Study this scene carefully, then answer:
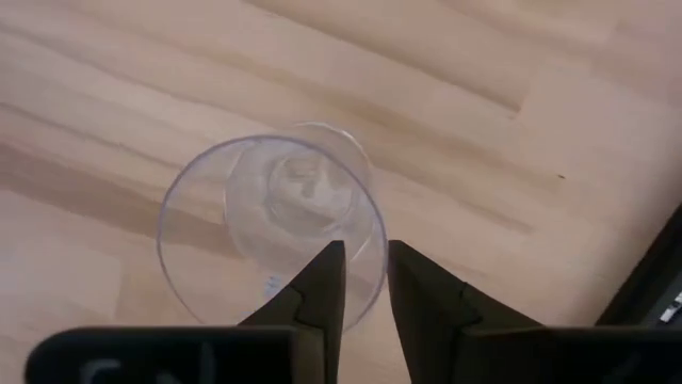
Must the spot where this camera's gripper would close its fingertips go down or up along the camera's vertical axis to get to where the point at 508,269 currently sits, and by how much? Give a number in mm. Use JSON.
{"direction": "down", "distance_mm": 22}

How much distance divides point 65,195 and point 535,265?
0.27 metres

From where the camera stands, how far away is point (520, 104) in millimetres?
166

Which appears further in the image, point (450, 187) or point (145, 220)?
point (145, 220)

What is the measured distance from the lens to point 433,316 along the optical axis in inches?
2.86

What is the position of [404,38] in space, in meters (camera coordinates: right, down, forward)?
(0.031, -0.074, 0.164)

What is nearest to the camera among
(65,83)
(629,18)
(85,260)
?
(629,18)

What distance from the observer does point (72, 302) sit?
0.747 ft

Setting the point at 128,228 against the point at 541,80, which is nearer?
the point at 541,80

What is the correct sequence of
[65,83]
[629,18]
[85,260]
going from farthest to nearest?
[85,260] → [65,83] → [629,18]

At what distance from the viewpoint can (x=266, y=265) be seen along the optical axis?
0.664 ft

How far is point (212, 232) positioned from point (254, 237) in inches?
1.02

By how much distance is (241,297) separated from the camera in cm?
21.2

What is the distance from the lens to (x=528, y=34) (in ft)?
0.52

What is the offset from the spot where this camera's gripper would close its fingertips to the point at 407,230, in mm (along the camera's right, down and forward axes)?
(27, 1, 80)

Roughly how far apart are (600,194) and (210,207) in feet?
0.68

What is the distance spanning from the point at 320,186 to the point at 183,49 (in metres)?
0.10

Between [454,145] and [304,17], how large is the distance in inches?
3.81

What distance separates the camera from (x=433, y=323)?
7.3cm

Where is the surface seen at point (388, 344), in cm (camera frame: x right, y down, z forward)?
(3.1, 9.3, 21.6)

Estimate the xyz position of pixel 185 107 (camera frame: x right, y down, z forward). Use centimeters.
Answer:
(-8.2, -4.7, 18.5)

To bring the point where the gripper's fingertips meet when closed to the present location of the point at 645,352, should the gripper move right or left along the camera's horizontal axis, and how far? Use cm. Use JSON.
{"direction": "right", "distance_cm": 2.2}

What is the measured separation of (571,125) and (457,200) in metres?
0.06

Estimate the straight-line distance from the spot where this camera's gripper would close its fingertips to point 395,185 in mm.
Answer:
80

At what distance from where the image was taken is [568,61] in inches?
6.25

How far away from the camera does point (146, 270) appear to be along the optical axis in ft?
0.70

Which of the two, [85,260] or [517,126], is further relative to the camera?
[85,260]
